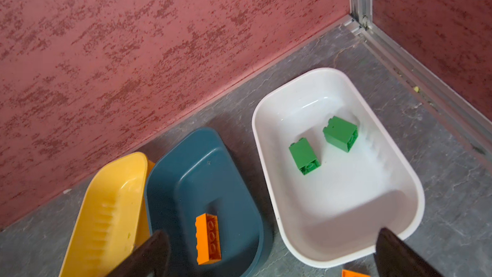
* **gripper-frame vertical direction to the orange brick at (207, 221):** Down
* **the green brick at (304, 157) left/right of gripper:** Right
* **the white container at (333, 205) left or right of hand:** Right
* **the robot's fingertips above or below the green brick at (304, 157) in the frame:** Below
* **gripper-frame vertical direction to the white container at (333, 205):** Down
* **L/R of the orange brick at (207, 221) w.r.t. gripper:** Left
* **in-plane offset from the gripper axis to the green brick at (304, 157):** Right: 5.7 cm, down: 9.8 cm
